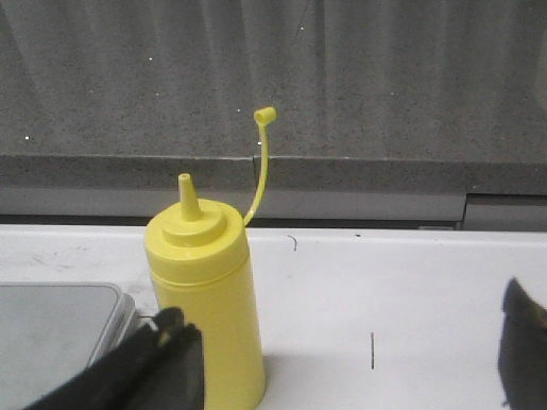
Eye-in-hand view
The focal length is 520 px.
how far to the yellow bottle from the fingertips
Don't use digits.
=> Eight inches
